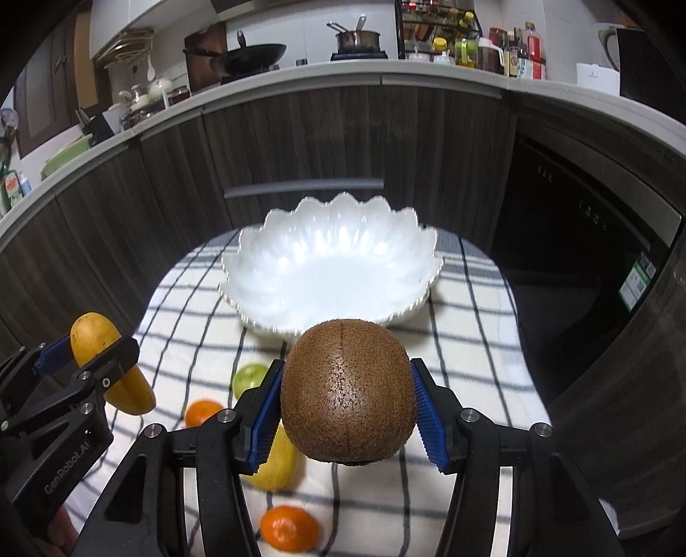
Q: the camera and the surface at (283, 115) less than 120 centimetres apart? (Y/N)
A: Y
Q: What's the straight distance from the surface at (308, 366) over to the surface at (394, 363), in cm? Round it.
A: 3 centimetres
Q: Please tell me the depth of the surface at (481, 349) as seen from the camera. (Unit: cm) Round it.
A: 28 centimetres
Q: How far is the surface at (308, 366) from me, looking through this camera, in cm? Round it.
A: 9 centimetres
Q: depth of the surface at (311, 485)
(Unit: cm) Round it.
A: 19 centimetres
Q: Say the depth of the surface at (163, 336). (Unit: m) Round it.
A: 0.32 metres
